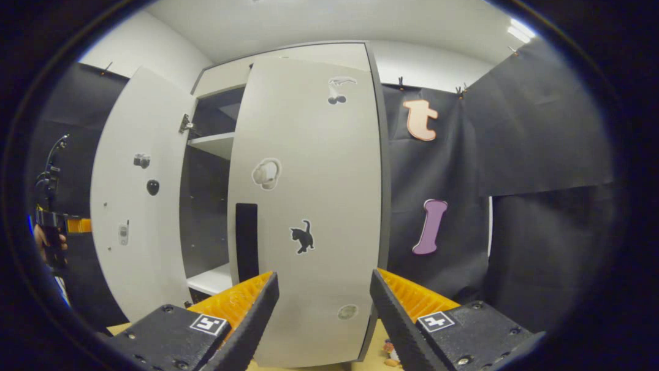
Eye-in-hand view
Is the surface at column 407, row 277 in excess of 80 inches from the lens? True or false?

false

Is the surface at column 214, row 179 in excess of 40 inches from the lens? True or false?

false

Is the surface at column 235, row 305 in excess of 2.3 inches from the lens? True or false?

true

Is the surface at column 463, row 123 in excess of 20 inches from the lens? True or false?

true

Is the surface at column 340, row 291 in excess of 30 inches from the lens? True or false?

false

